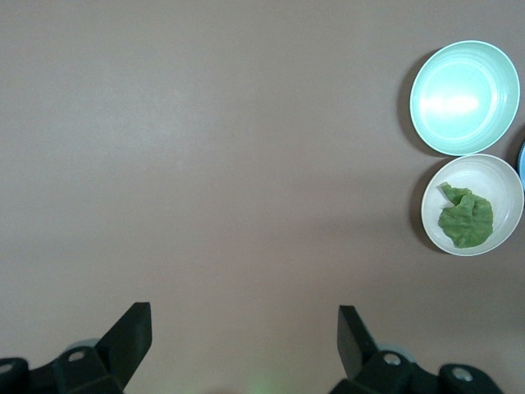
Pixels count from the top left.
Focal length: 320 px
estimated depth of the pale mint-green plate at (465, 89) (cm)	58
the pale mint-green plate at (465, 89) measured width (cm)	20
